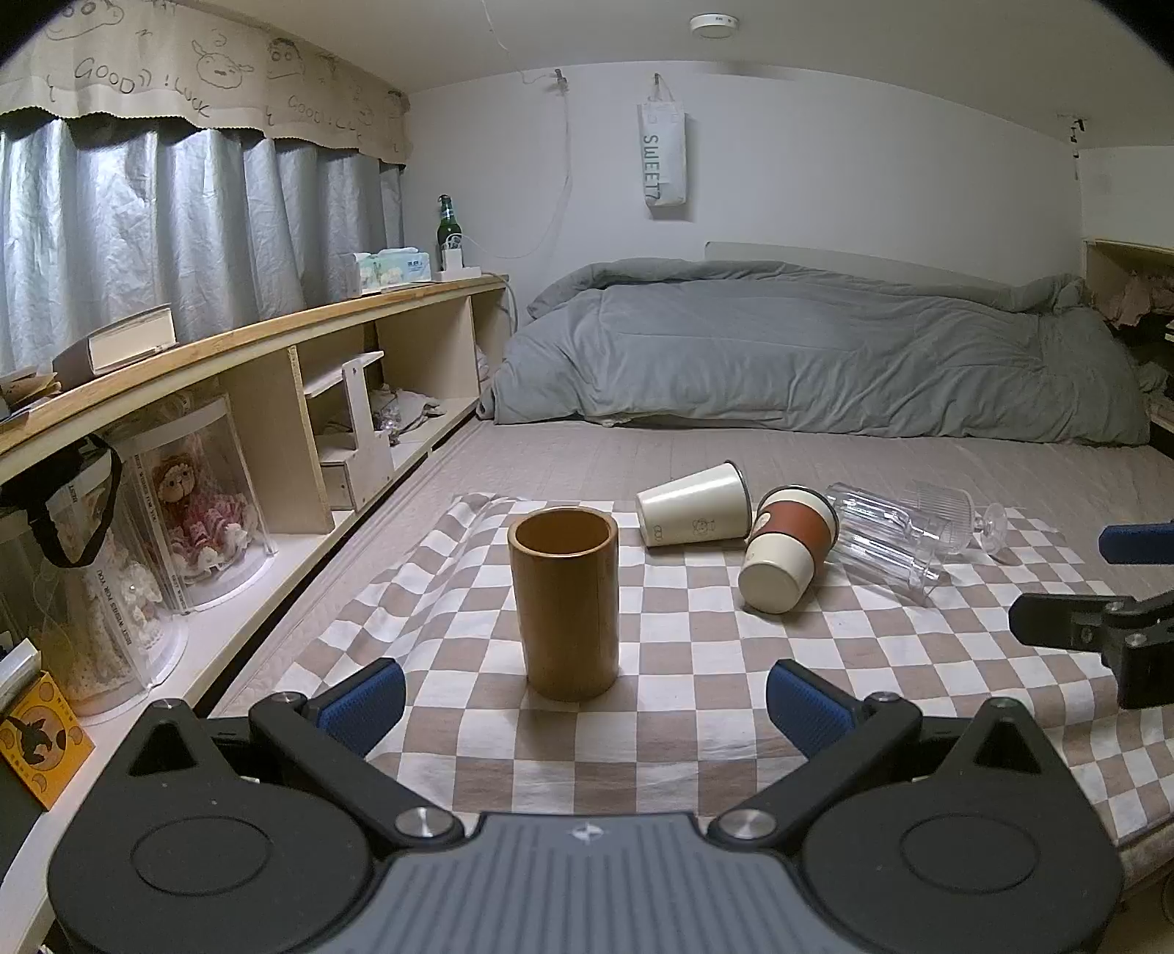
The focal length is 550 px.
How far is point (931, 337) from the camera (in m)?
1.14
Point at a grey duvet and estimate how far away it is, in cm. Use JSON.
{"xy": [780, 346], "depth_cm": 113.2}
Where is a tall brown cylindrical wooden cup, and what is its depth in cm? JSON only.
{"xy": [552, 610], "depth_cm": 34.3}
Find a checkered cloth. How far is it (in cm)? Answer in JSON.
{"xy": [682, 733], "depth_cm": 34.8}
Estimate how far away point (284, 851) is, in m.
0.05
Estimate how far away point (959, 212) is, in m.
1.16
